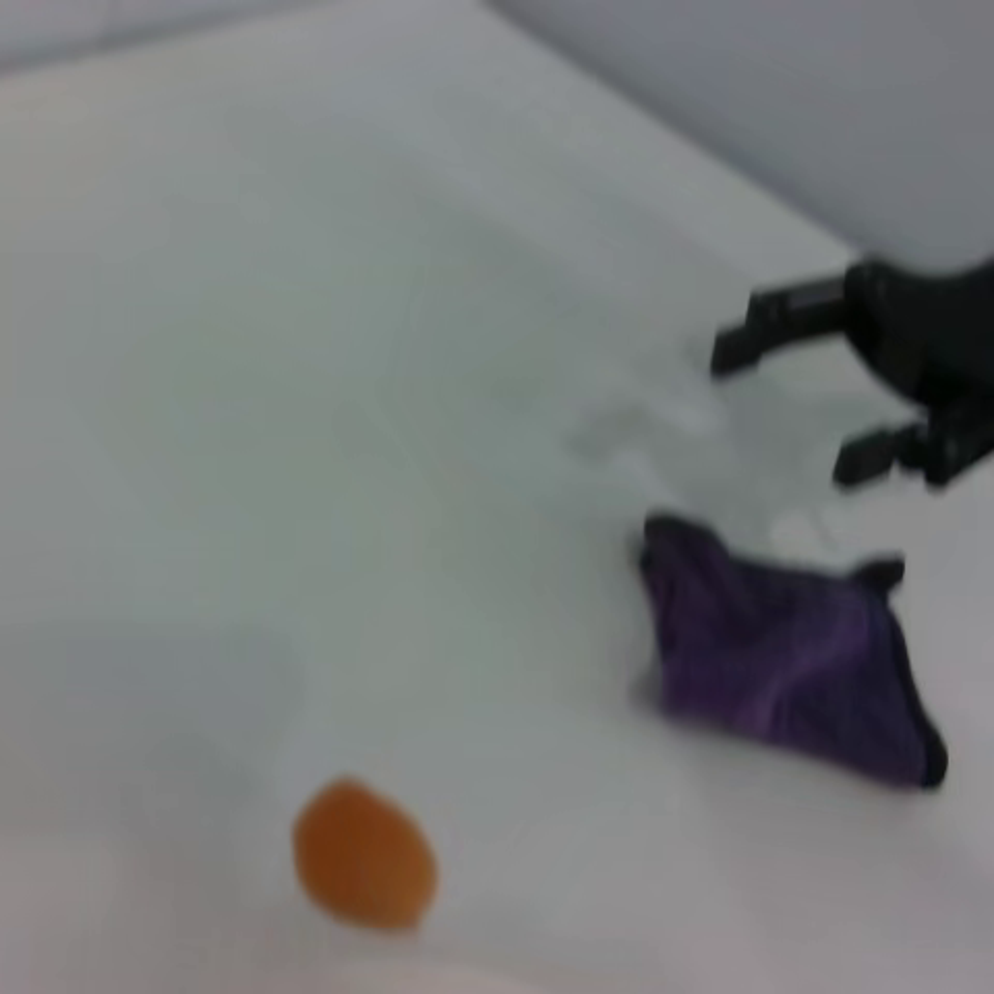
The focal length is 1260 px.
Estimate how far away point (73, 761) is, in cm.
31.6
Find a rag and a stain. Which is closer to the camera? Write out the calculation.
Rag: at (787, 665), depth ≈ 43.4 cm
Stain: at (363, 850), depth ≈ 33.3 cm
Depths: 33.3 < 43.4
Closer: stain
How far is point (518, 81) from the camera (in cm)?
76.6
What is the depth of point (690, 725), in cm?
42.2
